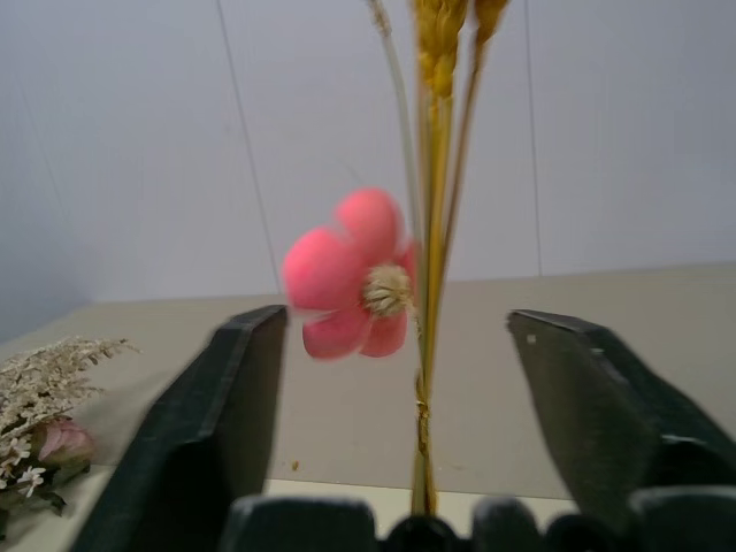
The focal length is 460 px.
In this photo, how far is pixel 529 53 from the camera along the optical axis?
561mm

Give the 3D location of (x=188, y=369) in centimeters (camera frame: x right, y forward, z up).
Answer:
(-2.7, 6.8, -1.4)

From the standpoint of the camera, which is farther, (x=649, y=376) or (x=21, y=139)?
(x=21, y=139)

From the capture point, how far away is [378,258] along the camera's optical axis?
130 mm

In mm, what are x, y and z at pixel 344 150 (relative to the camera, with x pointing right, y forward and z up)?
(-28, 667, 183)

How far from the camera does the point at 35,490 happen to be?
1.004 ft

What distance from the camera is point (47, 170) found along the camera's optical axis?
2.688 feet

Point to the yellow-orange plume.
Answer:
(434, 288)

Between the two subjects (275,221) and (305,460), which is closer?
(305,460)

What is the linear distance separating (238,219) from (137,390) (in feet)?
1.15

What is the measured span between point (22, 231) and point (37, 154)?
0.533ft

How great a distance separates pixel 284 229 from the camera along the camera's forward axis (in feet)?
2.41

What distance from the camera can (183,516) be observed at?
2.42 inches

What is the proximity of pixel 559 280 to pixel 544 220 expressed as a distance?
3.26 inches

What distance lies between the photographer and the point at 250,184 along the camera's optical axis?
2.388 feet

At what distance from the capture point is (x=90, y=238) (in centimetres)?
83.8

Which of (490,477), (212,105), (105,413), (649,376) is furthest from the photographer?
(212,105)

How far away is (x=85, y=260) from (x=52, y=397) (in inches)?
23.42
